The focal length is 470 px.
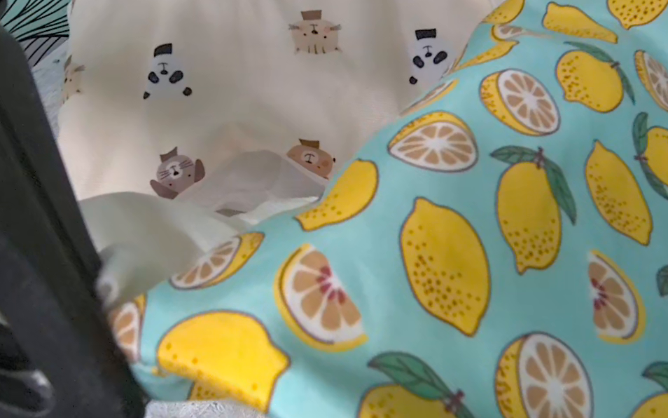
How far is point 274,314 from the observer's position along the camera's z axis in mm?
83

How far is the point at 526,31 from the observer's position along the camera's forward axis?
151mm

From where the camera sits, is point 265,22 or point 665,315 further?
point 265,22

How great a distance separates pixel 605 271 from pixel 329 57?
203 millimetres

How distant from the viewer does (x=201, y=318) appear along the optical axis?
0.266 feet

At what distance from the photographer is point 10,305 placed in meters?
0.069

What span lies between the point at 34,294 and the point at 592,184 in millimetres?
130

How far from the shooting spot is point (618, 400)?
107 millimetres

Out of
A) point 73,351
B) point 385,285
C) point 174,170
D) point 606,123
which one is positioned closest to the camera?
point 73,351

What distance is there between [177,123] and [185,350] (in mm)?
206

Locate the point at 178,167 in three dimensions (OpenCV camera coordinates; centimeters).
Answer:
(-8.7, -2.2, 25.5)

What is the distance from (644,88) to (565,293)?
0.076 meters

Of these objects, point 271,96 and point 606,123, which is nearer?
point 606,123

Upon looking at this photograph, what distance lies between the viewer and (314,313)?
8.8cm

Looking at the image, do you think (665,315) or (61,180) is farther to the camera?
(665,315)

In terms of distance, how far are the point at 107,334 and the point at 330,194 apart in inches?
2.14

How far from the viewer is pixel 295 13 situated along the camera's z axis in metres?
0.288

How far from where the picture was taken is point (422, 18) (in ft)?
0.993

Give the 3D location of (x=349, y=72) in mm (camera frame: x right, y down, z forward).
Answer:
(8, -78, 287)

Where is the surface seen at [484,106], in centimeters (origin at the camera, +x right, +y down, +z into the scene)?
(3.8, -2.5, 12.5)

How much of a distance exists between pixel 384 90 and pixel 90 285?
0.786ft

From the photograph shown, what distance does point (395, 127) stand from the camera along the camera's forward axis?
122mm

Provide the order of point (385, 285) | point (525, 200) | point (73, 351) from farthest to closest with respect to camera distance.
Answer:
point (525, 200) > point (385, 285) > point (73, 351)
